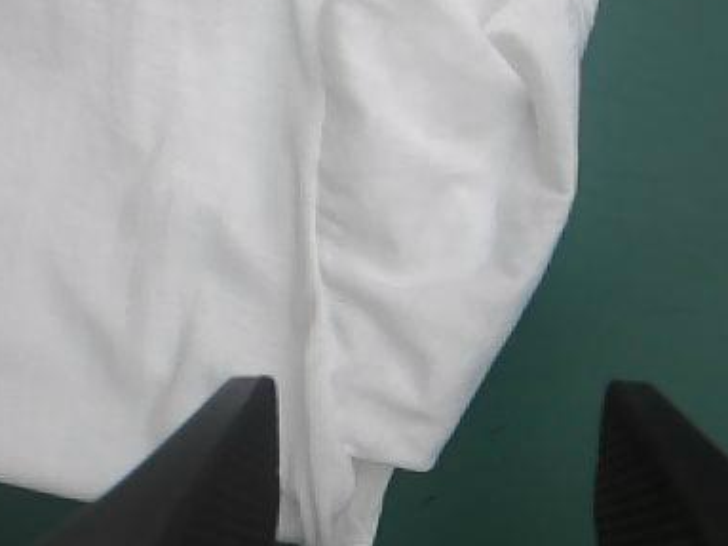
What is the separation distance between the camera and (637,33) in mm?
293

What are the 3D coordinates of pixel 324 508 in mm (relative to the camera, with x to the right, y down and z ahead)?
(-11, 67, 277)

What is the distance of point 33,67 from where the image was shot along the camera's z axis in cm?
31.1

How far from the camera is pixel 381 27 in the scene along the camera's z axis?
295 mm

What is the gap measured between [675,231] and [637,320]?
0.031m

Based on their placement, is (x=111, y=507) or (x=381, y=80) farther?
(x=381, y=80)

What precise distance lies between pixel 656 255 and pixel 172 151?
6.31 inches

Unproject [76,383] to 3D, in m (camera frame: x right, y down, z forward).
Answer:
(-0.092, 0.035, 0.315)

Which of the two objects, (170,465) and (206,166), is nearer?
(170,465)

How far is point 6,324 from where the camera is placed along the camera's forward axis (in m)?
0.317

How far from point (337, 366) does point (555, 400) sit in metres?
0.074

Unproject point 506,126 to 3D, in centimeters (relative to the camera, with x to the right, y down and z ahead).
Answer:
(4.5, -4.6, 29.0)

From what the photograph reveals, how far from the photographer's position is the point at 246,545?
10.9 cm

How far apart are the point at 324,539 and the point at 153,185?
0.404ft

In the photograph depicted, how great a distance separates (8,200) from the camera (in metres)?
0.314

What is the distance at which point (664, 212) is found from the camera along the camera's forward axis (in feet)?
0.971

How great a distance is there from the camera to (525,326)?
30.2cm

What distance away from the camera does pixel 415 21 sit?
292mm

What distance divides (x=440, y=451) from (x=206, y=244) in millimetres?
100

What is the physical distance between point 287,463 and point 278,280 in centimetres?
5.7

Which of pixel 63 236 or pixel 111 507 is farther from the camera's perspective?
pixel 63 236
